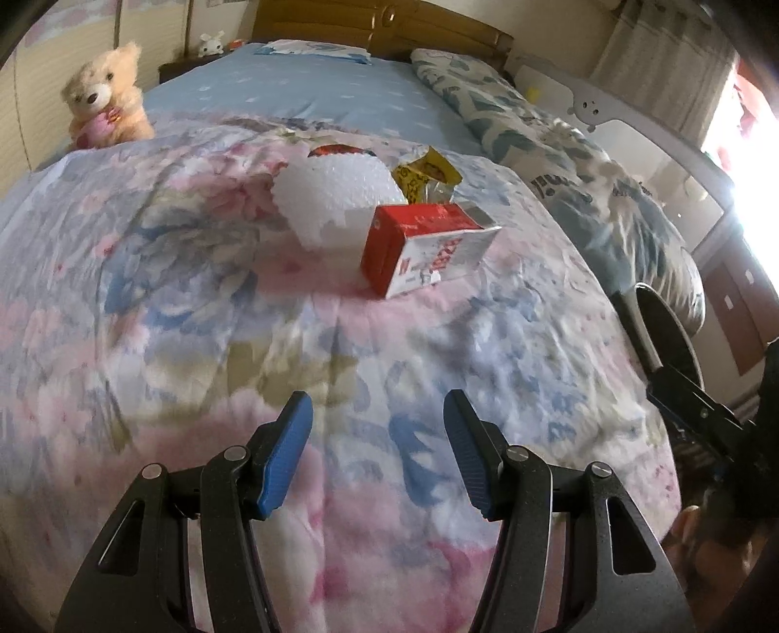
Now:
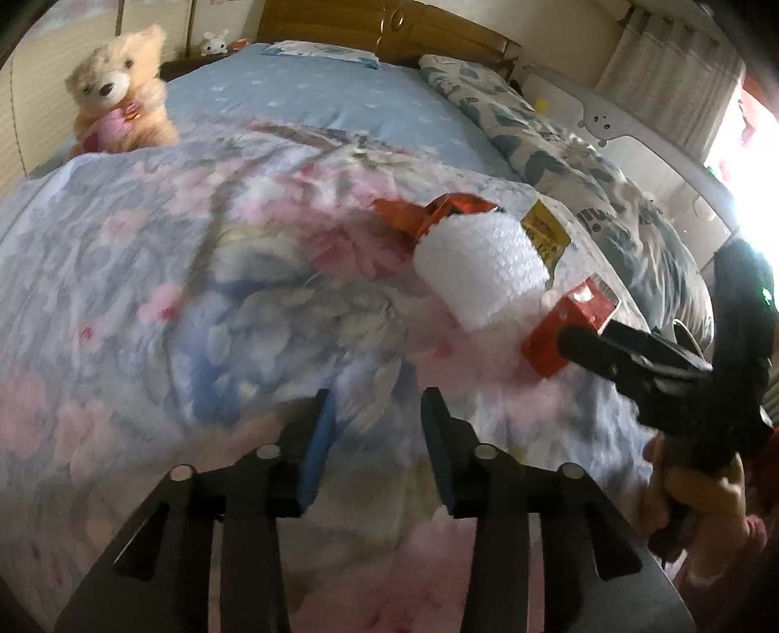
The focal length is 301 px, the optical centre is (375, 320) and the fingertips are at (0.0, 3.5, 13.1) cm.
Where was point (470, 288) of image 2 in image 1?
[304, 210]
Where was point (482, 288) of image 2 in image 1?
[312, 208]
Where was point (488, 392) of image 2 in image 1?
[322, 301]
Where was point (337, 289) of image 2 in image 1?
[220, 228]
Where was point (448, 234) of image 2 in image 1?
[289, 170]
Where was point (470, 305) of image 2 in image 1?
[306, 225]
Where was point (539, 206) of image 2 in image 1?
[432, 153]
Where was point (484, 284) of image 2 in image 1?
[313, 204]
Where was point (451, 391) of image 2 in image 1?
[281, 297]
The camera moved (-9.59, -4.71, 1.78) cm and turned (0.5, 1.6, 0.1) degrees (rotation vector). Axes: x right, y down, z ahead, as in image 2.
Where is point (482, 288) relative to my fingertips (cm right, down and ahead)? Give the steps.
Match in image 1: (312, 208)
Lens distortion: small
Without the rotation = (312, 208) rotated by (-0.5, -1.6, -0.1) degrees = (303, 210)
Shift in x = 303 − 482 = -179 px
Pixels from centre = 303 − 375 = -72 px
Depth = (focal length × move right − pixels from centre × move ahead) / shift = (301 × (-9.59) − (-72) × 1.78) / (-179) = (-2886.59 − (-128.16)) / (-179) = -2758.43 / (-179) = 15.4 cm
Right of the camera ≈ 5.7 cm
Down from the camera ≈ -1.7 cm
Offset = (right, down, depth) − fingertips = (5.7, -1.7, 15.4) − (0.0, 3.5, 13.1) = (5.7, -5.2, 2.3) cm
If I closed now, would that point be between the fingertips? no
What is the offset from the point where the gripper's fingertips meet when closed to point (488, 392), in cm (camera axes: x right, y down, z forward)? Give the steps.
Match in image 1: (322, 301)
Lens distortion: small
Without the rotation = (322, 301) rotated by (-0.5, -1.6, -0.1) degrees = (313, 304)
Shift in x = 313 − 488 = -175 px
Pixels from centre = 313 − 375 = -62 px
Depth = (focal length × move right − pixels from centre × move ahead) / shift = (301 × (-9.59) − (-62) × 1.78) / (-175) = (-2886.59 − (-110.36)) / (-175) = -2776.23 / (-175) = 15.9 cm
Right of the camera ≈ 6.4 cm
Down from the camera ≈ 4.1 cm
Offset = (right, down, depth) − fingertips = (6.4, 4.1, 15.9) − (0.0, 3.5, 13.1) = (6.4, 0.6, 2.8) cm
If I closed now, would that point be between the fingertips? no
